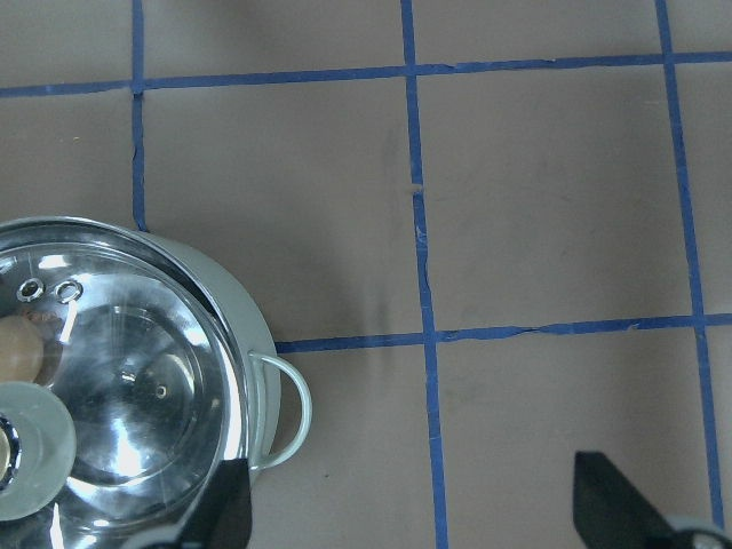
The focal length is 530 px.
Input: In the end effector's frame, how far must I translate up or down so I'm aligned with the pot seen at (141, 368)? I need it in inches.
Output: down: 1.7
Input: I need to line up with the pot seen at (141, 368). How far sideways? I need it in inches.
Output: left: 7.4
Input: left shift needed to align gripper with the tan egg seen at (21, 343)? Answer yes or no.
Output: Yes.
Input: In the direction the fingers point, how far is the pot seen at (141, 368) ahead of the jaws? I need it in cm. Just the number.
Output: 24.9
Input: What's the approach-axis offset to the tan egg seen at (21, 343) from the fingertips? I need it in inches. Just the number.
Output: 8.9
